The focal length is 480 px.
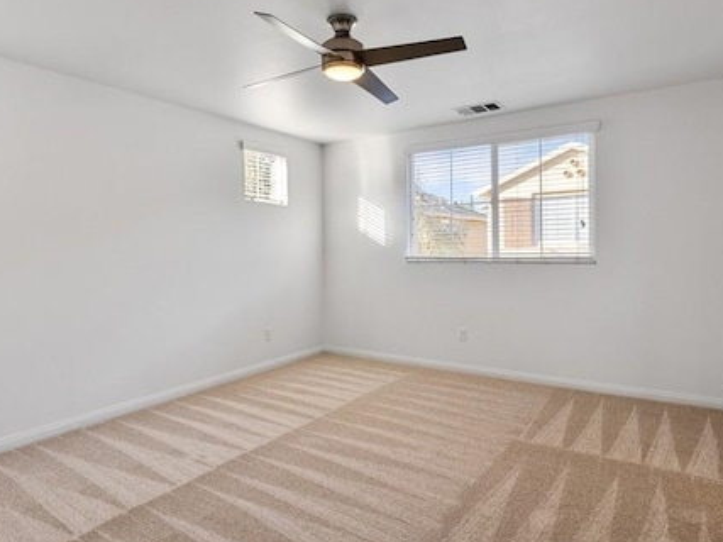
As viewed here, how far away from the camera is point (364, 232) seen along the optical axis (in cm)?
545

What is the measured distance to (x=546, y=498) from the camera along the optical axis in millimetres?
2465

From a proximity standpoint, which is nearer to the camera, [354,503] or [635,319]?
[354,503]

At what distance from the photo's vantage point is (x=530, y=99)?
157 inches

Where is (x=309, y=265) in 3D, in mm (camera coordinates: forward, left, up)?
(5617, 594, 83)

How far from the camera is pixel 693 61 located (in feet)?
10.3

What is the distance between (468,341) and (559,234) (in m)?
1.37

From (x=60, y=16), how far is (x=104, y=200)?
144 cm

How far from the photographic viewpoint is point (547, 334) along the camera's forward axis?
4.36 m

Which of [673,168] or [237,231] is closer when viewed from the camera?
[673,168]

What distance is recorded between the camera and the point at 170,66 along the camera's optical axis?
3275 mm

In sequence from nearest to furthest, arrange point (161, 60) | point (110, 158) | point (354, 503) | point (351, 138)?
point (354, 503) < point (161, 60) < point (110, 158) < point (351, 138)

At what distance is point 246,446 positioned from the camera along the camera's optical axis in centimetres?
321

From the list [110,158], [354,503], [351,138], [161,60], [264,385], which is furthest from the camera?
[351,138]

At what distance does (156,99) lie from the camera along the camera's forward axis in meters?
4.00

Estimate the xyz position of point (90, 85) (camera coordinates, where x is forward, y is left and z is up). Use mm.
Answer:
(3577, 1988, 1374)

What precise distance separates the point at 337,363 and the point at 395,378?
2.77 feet

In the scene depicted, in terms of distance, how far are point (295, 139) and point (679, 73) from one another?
364 cm

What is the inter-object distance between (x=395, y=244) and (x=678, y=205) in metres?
2.64

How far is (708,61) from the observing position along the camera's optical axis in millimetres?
3145

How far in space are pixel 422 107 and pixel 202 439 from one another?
3.14 metres

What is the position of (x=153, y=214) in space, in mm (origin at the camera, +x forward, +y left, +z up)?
(4029, 1701, 477)

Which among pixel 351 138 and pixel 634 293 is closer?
pixel 634 293
